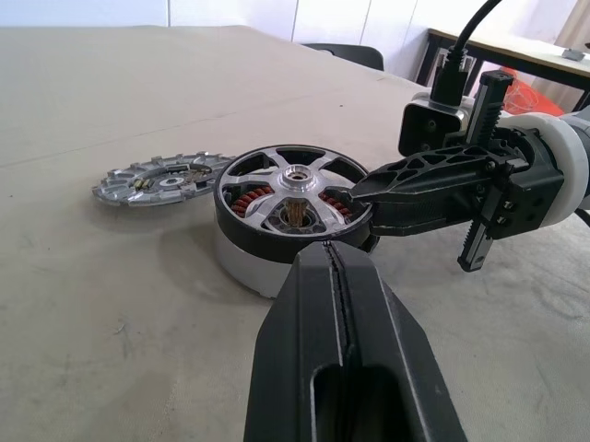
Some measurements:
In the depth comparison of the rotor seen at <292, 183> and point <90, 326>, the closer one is point <90, 326>.
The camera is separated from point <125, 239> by 0.191 m.
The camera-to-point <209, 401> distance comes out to 0.129 m.
